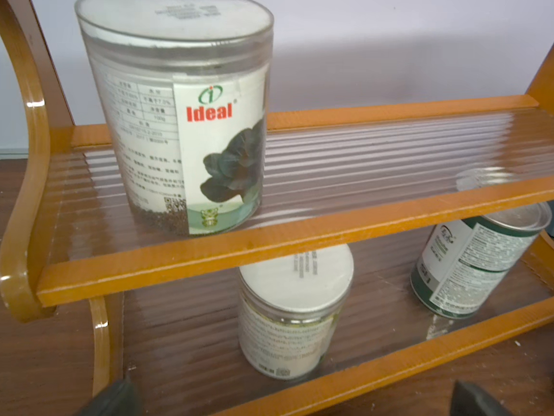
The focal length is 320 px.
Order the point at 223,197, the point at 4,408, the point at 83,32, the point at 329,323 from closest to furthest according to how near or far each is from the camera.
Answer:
the point at 83,32 → the point at 223,197 → the point at 329,323 → the point at 4,408

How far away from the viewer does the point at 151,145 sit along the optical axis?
0.15 metres

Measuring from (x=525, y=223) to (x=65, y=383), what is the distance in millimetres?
394

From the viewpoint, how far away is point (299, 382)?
27.7cm

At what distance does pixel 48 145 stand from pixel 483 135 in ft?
1.16

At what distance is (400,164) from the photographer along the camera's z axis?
261mm

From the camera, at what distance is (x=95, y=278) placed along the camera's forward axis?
15.6 centimetres

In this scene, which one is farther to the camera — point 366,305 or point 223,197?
point 366,305

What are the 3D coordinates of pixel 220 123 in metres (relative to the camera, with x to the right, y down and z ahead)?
(-0.025, -0.035, 0.145)

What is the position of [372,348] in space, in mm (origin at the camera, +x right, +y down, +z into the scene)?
(90, 123, 303)

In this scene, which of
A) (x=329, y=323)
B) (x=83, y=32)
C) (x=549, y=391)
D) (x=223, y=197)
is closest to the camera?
(x=83, y=32)

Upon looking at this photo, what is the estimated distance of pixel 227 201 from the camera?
175 millimetres

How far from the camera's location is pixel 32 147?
181mm

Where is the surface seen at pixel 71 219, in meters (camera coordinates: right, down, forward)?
(-0.114, 0.006, 0.186)

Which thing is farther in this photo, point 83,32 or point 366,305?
point 366,305

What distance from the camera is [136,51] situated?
125 mm

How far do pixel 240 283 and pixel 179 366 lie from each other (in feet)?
0.37

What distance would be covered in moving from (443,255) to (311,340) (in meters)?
0.15

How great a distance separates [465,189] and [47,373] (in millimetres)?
368

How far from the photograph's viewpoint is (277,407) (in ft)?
0.83

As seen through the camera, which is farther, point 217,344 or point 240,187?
point 217,344

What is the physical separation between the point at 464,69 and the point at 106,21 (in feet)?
1.83

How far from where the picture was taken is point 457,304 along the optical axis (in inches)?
12.45
